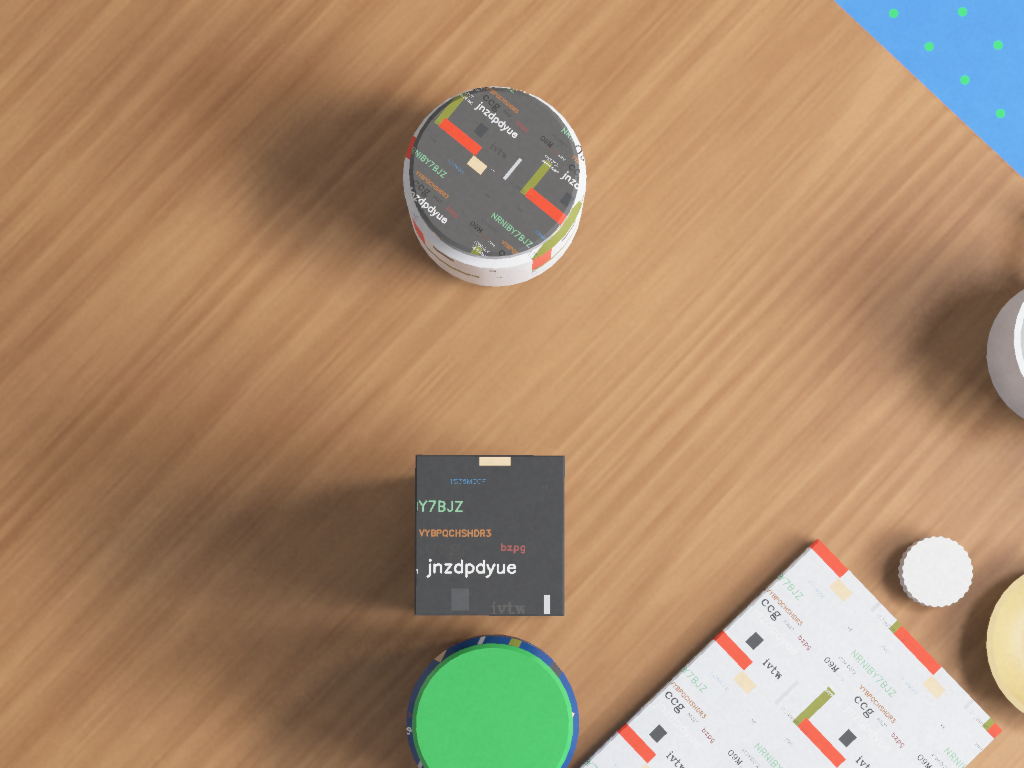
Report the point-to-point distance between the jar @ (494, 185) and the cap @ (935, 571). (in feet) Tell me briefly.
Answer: Roughly 1.0 ft.
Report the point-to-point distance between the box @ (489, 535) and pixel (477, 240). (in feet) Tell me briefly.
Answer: Roughly 0.5 ft.
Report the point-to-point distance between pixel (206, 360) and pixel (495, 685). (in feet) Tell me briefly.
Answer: Roughly 0.8 ft.
